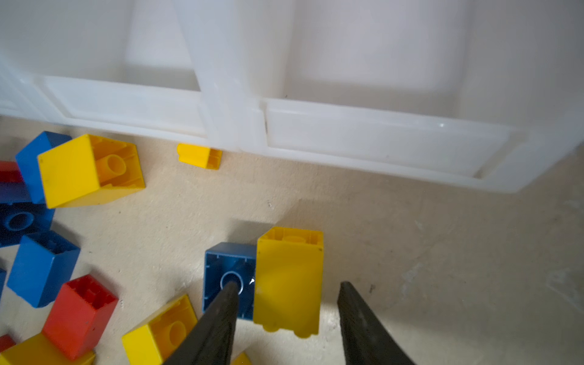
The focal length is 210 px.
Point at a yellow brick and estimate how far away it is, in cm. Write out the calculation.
Location: (290, 250)
Endpoints: (255, 280), (321, 284)
Apparent size = sqrt((321 - 255)^2 + (284 - 280)^2) = 66 px
True size ≈ 3.0 cm
Depth = focal length * true size / apparent size = 210 * 3.0 / 66 = 9.5 cm
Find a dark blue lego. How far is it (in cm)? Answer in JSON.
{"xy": [230, 259], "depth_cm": 11.9}
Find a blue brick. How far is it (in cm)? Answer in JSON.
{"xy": [45, 260], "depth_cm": 14.0}
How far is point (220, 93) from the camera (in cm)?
7.9
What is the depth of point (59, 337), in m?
0.138
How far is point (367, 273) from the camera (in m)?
0.121
